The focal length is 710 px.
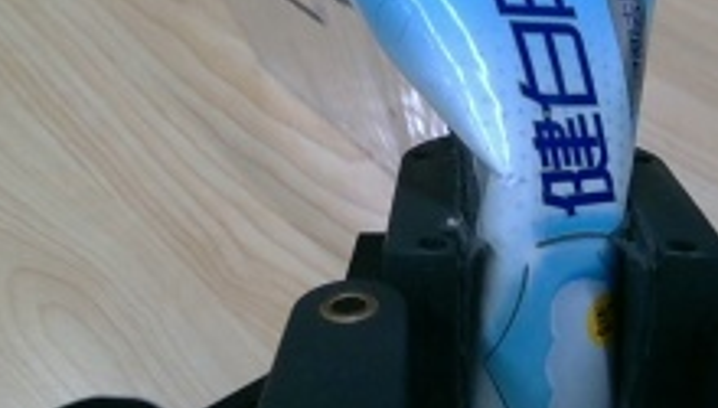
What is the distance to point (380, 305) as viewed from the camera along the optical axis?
0.243ft

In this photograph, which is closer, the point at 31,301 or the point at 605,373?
the point at 605,373

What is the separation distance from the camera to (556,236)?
0.262 feet

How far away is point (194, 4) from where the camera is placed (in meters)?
0.343

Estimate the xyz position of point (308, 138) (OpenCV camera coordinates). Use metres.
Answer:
(-0.020, -0.027, 0.296)

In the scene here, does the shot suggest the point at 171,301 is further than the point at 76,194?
No

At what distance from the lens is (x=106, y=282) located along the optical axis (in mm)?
284

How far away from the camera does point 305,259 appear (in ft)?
0.890

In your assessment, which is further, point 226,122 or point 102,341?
point 226,122

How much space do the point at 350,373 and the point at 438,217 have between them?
27mm

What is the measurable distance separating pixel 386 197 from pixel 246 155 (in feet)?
0.206

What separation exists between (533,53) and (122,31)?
29.8cm

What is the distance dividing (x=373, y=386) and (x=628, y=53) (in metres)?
0.051

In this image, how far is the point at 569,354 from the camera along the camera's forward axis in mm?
80

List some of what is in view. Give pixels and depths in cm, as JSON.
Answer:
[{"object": "tube", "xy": [520, 76], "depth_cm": 8.1}]

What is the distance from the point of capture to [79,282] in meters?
0.286

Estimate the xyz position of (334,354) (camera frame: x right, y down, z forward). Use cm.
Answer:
(-0.2, 1.4, 6.7)

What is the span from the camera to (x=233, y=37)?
32.9cm
